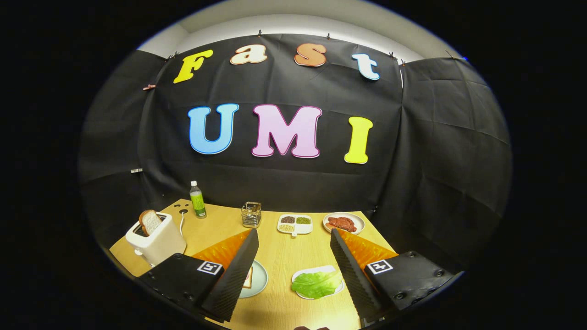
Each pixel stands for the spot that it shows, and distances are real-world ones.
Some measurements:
Between the point at (286,75) and the point at (183,212), how far is it?
~104.0 cm
Need to know the nearer one: the point at (231,195) or the point at (190,223).
the point at (190,223)
what depth is the point at (243,111) at
~70.1 cm
As seen in the photo, which lies farther from the camera: the point at (286,75) or the point at (344,243)?
the point at (286,75)
How far away does the point at (183,212) sit from the point where this was shot?
~62.6 cm
